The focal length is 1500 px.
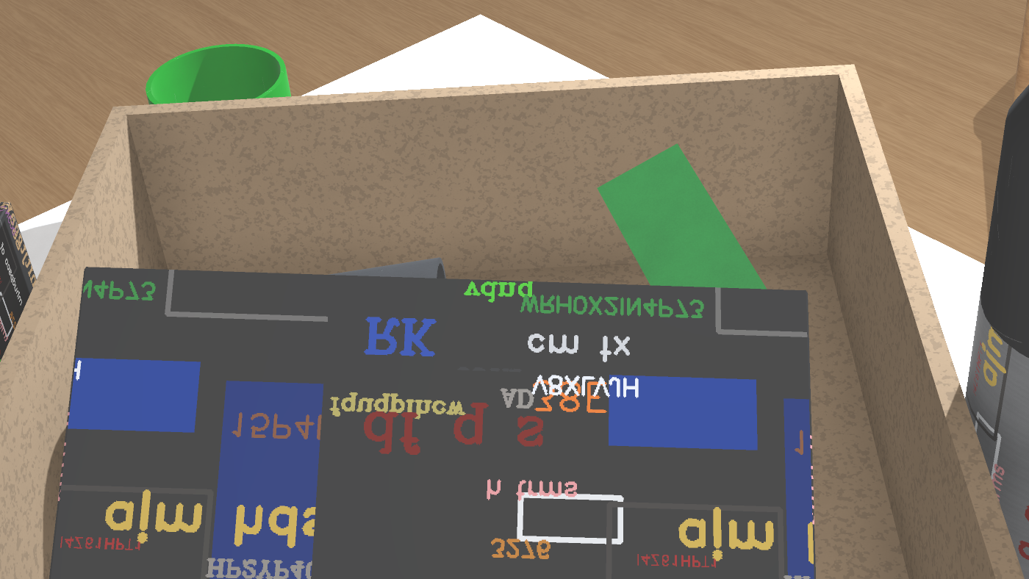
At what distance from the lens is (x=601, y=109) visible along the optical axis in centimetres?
80.5

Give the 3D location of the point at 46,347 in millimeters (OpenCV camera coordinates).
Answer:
(-211, 26, 679)

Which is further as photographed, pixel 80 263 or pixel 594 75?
pixel 594 75

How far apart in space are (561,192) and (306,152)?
0.466 ft

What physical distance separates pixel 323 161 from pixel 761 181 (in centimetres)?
24.2

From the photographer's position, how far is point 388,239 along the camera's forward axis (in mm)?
859

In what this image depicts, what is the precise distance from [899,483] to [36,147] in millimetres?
2161

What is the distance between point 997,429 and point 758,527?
0.413 feet

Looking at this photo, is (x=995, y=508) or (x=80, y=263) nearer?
(x=995, y=508)

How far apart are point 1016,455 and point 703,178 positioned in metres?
0.295

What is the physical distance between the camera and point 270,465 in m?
0.517

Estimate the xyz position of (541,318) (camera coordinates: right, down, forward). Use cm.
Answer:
(1.0, 1.0, 53.4)

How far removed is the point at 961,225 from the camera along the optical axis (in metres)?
2.196

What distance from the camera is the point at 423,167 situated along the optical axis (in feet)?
2.720

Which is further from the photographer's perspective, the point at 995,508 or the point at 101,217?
the point at 101,217

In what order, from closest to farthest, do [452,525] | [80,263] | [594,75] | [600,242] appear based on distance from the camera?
[452,525] < [80,263] < [600,242] < [594,75]

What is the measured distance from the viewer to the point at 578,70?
3.462 feet

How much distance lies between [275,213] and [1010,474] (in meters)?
0.437

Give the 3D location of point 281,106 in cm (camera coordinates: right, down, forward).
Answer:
(-12.5, -9.8, 80.7)

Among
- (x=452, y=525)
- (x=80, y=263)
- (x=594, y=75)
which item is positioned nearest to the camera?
(x=452, y=525)

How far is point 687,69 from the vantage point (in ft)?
8.583

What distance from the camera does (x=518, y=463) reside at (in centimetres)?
51.9

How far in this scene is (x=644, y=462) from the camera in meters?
0.520
